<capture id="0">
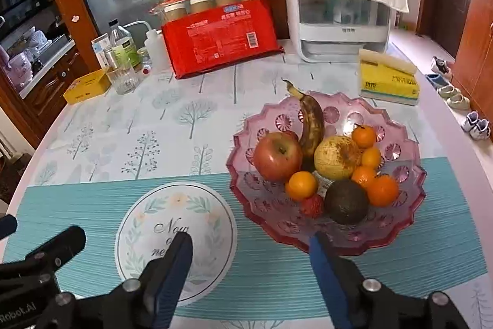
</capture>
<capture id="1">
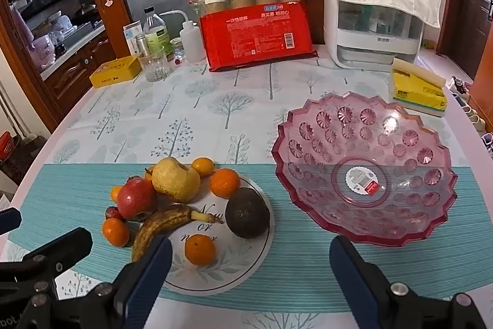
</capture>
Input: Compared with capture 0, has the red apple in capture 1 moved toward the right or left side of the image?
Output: left
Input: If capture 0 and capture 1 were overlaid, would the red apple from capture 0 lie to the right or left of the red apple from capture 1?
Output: right
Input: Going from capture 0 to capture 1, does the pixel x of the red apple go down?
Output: yes
